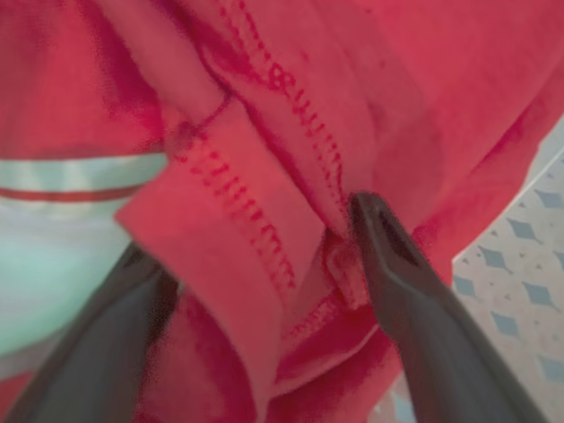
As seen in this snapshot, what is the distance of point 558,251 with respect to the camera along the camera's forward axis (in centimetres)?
11.8

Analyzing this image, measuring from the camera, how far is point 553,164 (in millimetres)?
128

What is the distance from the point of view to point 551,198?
12.5 centimetres

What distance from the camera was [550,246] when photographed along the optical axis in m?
0.120
